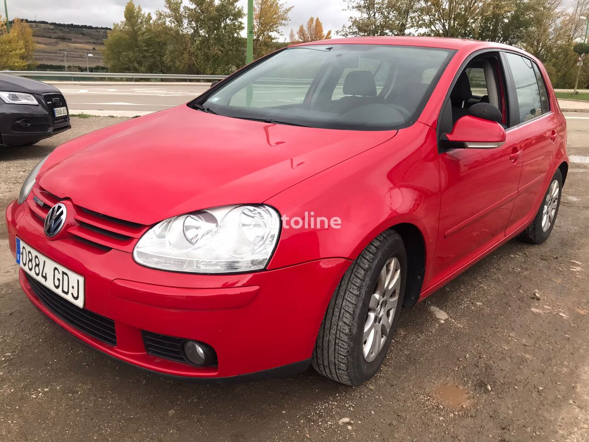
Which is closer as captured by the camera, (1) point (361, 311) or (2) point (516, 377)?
(1) point (361, 311)

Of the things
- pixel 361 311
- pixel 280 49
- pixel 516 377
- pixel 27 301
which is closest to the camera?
pixel 361 311

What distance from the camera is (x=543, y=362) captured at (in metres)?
2.39

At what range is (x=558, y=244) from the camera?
4.11 metres

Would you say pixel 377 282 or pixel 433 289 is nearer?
pixel 377 282

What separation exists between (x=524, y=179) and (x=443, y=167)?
1185 mm

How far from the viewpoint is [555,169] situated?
3760 millimetres

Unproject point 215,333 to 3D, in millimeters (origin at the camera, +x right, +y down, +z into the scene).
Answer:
(-255, 362, 1601)

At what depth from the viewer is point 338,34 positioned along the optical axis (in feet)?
148

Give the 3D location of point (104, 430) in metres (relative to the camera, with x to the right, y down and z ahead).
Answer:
(-0.69, 0.76, 1.80)

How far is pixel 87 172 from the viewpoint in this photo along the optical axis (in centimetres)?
197

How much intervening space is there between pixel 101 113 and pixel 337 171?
34.6 feet

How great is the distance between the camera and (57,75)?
77.3 ft

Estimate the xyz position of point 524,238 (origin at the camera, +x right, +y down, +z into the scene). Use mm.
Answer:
(1844, 138, 3996)

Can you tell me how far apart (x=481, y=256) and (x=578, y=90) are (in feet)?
123

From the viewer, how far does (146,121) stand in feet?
8.72

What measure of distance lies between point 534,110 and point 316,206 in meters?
2.39

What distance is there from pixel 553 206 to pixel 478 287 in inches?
55.0

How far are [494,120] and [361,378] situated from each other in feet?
4.53

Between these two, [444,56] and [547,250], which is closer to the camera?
[444,56]

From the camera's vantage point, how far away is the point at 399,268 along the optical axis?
7.09 ft

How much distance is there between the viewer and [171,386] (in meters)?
2.08

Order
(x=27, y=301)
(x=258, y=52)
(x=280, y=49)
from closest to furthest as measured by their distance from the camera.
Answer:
1. (x=27, y=301)
2. (x=280, y=49)
3. (x=258, y=52)
